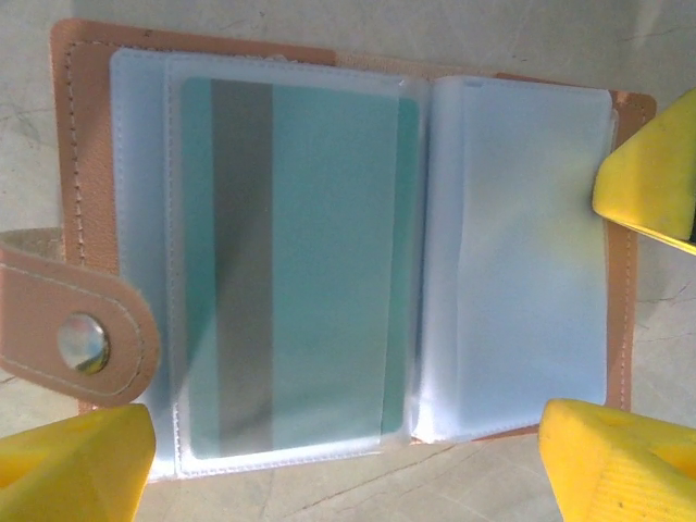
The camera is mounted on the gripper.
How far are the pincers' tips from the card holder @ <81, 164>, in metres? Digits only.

0.078

